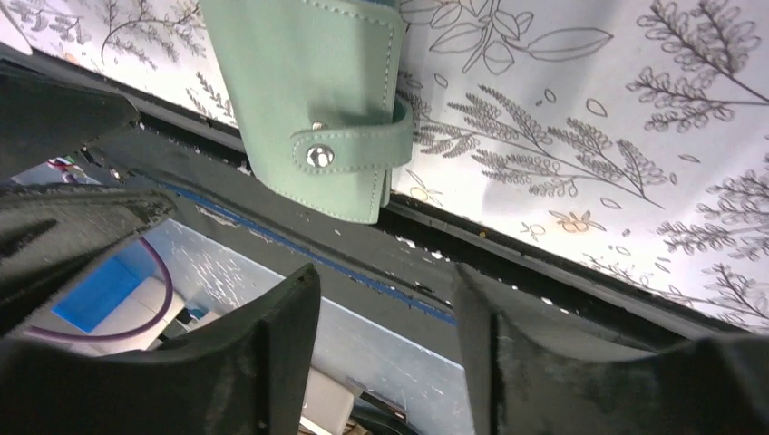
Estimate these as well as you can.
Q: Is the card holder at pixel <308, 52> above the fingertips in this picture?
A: Yes.
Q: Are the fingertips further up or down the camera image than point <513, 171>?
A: Down.
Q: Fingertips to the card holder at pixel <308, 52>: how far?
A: 0.08 metres.
